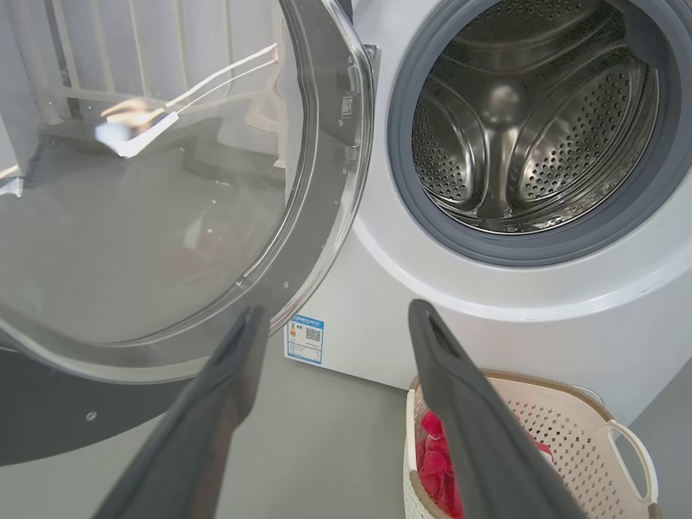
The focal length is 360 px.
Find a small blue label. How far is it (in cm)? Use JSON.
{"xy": [306, 327], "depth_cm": 59.0}
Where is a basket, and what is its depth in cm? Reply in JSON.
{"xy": [561, 414], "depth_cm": 50.8}
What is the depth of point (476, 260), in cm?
46.8
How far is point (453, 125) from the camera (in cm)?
65.4
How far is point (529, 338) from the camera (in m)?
0.484
